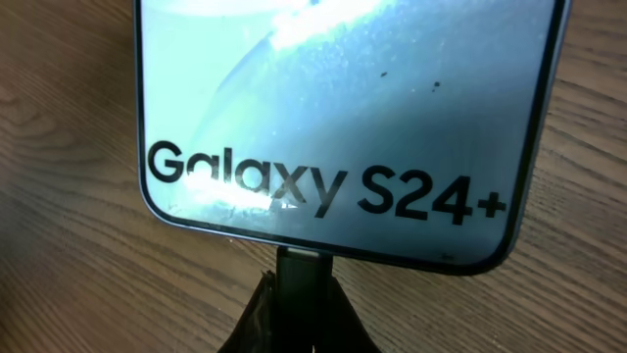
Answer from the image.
- Given 64 centimetres, is point (69, 87) nearer the camera than that?
- Yes
- i need the depth for point (380, 48)
- Approx. 5.3 centimetres
- Which would the camera see as farther away: point (61, 72) or the phone seen at (342, 98)?
- Point (61, 72)
- What's the distance to point (243, 233) from the camera position?
- Approx. 6.5 centimetres
- Tell me whether point (570, 211) is closer to the camera than point (150, 158).
- No
- quick q: point (97, 162) under 10 centimetres from the cam?
- No
